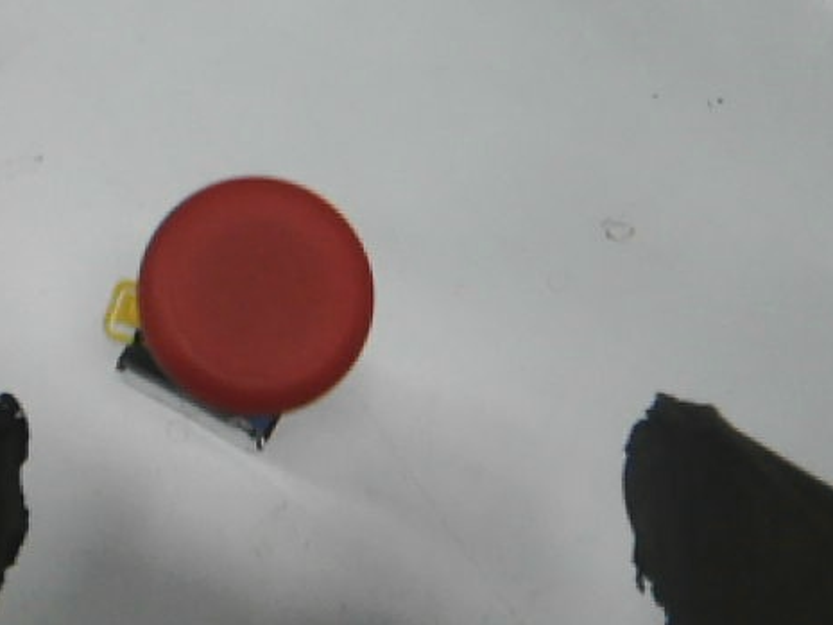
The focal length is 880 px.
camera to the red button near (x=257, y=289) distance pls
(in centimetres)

About 13.9 centimetres.

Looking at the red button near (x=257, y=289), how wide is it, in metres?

About 0.037 metres.

